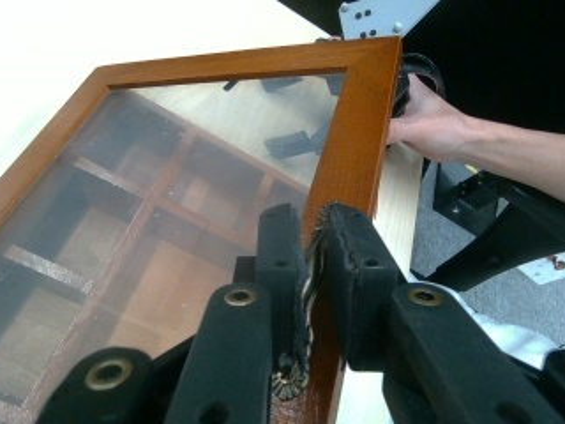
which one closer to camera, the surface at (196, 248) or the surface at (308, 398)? the surface at (308, 398)
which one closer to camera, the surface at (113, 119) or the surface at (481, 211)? the surface at (113, 119)
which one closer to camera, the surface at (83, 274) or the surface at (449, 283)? the surface at (83, 274)
